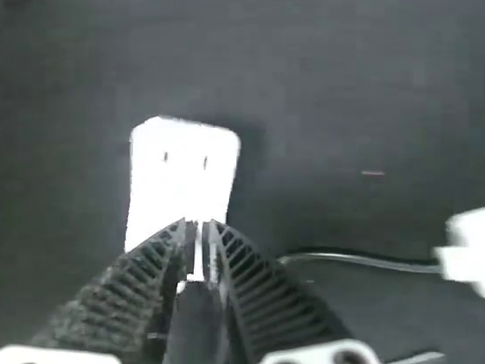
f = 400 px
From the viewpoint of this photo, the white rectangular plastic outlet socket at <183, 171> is 13.3 cm away.
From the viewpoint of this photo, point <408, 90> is 13.1 cm away.
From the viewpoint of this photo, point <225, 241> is 12.3 cm away.
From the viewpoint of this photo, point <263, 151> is 13.8 cm away.
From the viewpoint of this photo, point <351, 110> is 13.3 cm away.
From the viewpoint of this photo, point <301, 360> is 7.7 cm away.
